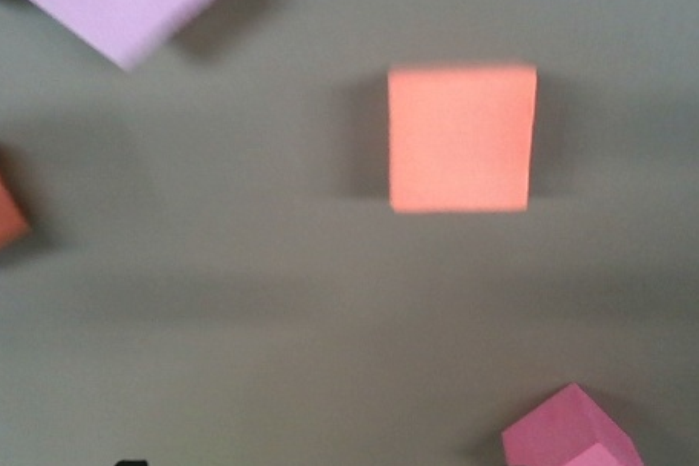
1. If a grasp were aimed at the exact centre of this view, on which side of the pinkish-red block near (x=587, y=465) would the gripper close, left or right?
Left.
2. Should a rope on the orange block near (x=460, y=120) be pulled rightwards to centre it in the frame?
No.
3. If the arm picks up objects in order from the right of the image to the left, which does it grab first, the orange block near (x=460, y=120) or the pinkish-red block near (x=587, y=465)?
The pinkish-red block.
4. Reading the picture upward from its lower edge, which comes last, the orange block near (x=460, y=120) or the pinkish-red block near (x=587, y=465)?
The orange block.
